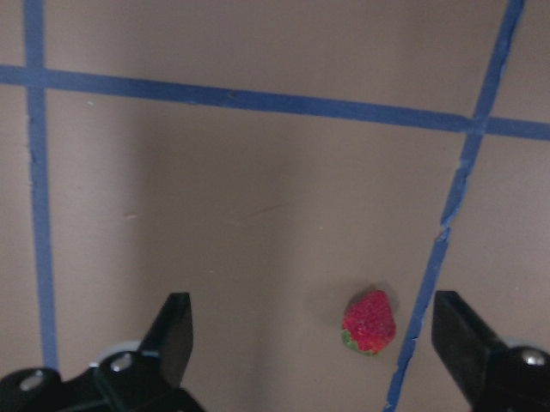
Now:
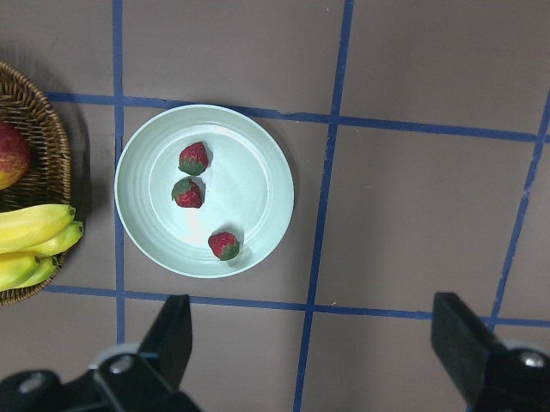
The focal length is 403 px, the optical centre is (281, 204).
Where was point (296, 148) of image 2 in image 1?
out of view
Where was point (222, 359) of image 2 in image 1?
out of view
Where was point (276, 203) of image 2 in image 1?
out of view
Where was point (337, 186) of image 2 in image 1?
[65, 215]
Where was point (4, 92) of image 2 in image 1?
out of view
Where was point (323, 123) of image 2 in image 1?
[5, 82]
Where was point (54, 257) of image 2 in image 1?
out of view
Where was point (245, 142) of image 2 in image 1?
out of view
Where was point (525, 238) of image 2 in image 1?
hidden
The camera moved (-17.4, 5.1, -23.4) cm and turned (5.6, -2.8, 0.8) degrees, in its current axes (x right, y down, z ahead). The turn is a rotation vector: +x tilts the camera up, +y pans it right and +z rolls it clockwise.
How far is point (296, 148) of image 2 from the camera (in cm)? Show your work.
Match in image 1: out of view, so can't triangulate
Depth by eye ≈ 45.2 cm
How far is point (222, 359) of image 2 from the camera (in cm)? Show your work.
Match in image 1: out of view, so can't triangulate
Depth by eye ≈ 52.3 cm
